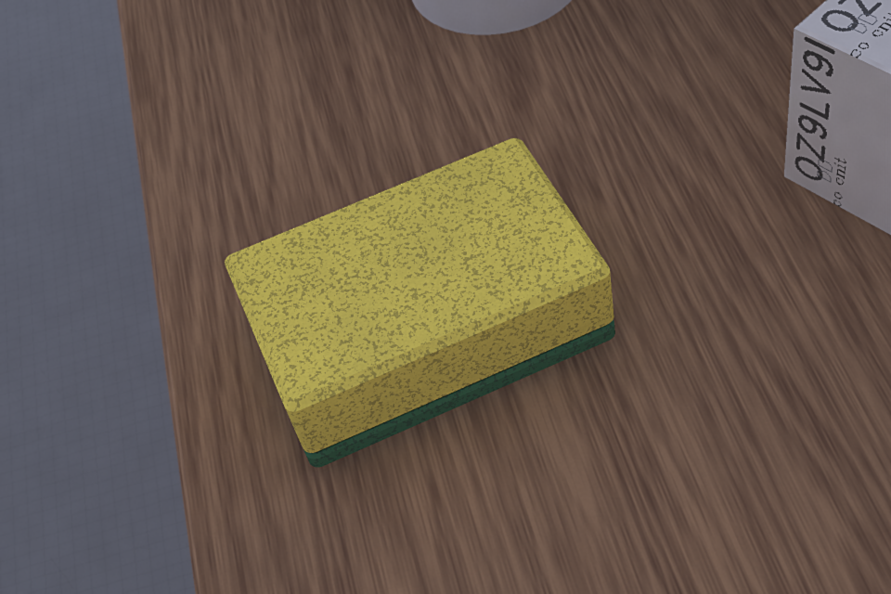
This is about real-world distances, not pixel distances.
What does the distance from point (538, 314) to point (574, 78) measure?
0.113m

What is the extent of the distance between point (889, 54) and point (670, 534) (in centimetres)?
12.7

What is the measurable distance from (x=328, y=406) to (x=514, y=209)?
71 millimetres

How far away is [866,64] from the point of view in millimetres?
322

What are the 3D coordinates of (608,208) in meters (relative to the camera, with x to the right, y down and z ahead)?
(0.046, -0.025, 0.378)

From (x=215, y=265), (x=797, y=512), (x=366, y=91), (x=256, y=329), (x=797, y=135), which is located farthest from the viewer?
(x=366, y=91)

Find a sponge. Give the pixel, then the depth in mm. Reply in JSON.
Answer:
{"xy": [422, 299], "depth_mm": 330}

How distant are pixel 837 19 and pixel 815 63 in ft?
0.039

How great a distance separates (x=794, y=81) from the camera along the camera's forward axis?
1.132ft

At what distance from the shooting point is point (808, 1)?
1.374 ft

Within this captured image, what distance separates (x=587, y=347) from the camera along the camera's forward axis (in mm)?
346

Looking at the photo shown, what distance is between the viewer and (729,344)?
34.3 cm

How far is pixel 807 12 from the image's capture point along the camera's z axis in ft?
1.364

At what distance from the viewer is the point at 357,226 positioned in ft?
1.144

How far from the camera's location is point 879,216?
1.163 feet

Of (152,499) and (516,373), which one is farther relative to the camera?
(152,499)

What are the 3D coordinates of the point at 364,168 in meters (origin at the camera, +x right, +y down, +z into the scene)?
(-0.025, -0.039, 0.403)

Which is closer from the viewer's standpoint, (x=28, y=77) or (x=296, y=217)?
(x=296, y=217)
